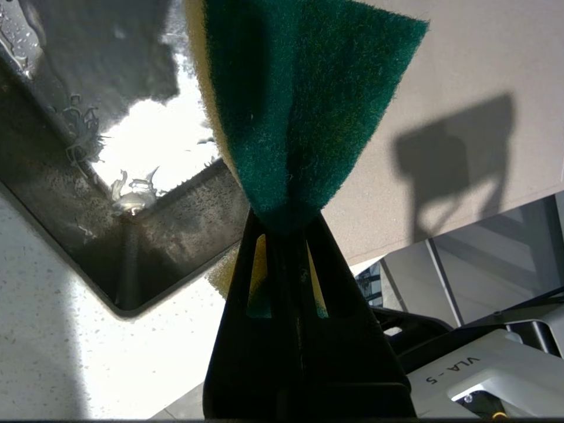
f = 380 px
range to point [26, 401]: 310 millimeters
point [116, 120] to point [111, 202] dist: 107 millimeters
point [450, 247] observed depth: 899 millimeters
